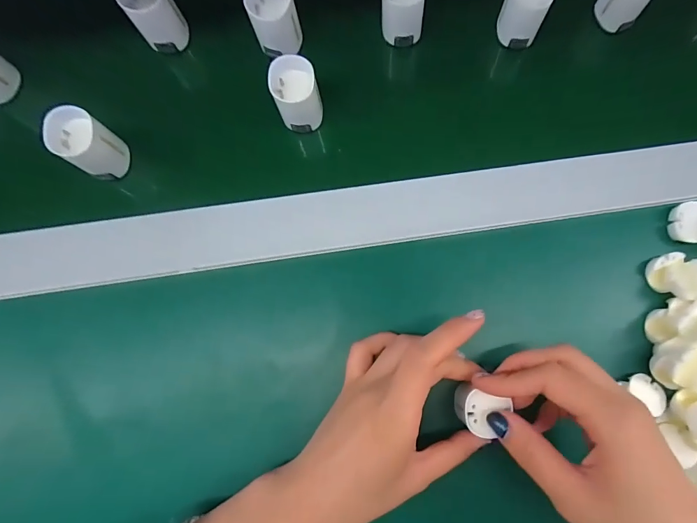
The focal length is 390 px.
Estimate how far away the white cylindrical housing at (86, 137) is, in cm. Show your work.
Edges: (44, 117), (130, 166)
True size ~ 6.3 cm
Size in the image = sqrt((130 - 44)**2 + (166 - 117)**2) = 99 px
Depth = focal length * true size / size in the image = 390 * 6.3 / 99 = 24.8 cm
